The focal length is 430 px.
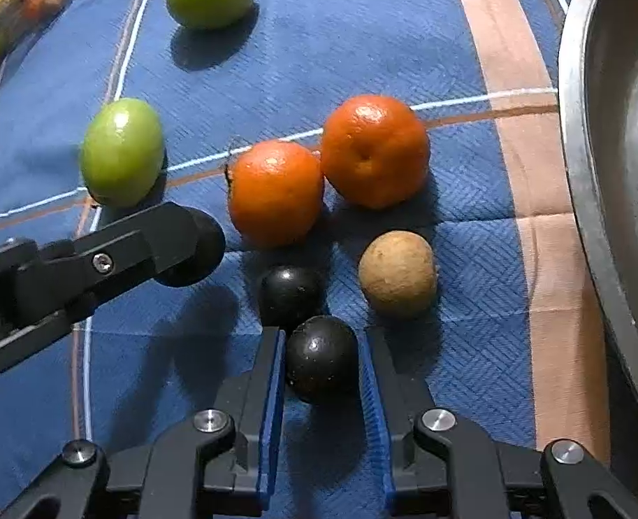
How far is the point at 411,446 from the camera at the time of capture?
0.076m

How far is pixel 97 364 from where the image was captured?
0.178 meters

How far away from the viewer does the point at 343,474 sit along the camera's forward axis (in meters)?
0.132

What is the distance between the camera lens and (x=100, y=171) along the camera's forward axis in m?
0.160

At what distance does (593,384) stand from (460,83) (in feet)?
0.374

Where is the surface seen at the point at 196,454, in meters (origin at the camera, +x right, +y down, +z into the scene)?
(-0.022, 0.036, 0.071)

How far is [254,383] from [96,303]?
45mm

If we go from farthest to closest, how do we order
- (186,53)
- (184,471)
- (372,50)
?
(186,53) > (372,50) > (184,471)

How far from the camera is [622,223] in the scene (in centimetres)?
10.8

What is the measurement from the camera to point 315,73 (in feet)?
0.543

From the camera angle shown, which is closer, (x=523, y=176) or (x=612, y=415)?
(x=612, y=415)

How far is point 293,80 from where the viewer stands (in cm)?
16.9

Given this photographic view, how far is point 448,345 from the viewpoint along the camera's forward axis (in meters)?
0.129

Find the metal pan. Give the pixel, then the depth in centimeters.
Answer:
(585, 169), 9.5 centimeters

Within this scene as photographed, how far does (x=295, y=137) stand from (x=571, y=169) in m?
0.104

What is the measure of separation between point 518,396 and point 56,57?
1.168 feet

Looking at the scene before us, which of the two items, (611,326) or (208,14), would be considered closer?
(611,326)

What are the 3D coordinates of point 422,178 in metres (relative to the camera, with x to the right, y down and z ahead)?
(0.032, -0.025, 0.130)

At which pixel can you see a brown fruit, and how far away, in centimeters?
(397, 274), 11.9 centimeters
